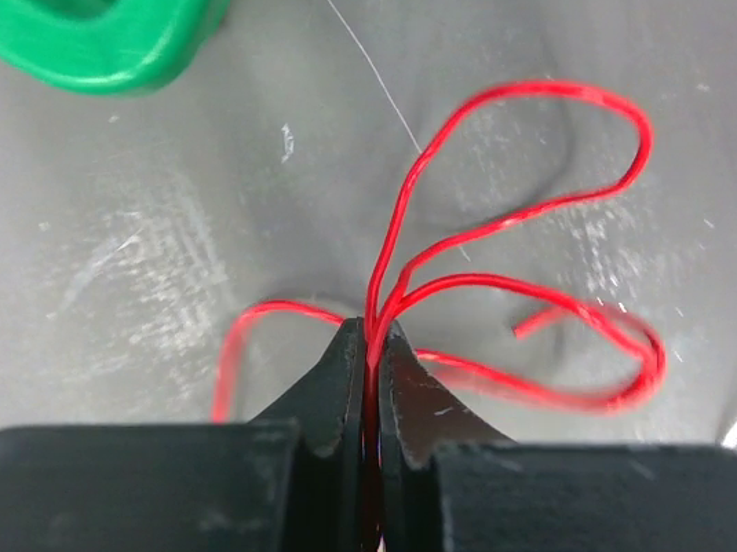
Quick one: depth of point (3, 368)?
a) 83 mm
b) 701 mm
c) 169 mm
d) 345 mm
c) 169 mm
Length of the straight line joining point (15, 172) and point (119, 153)?
a) 55 mm
b) 31 mm
b) 31 mm
How far do you reckon point (3, 368) is from point (91, 223)?
a) 39 mm
b) 58 mm
b) 58 mm
what is distance of point (15, 172) to the camera
a) 152 mm
b) 334 mm
a) 152 mm
Checking: how far is point (91, 223) from my camera right now?
a) 156 mm
b) 72 mm
a) 156 mm
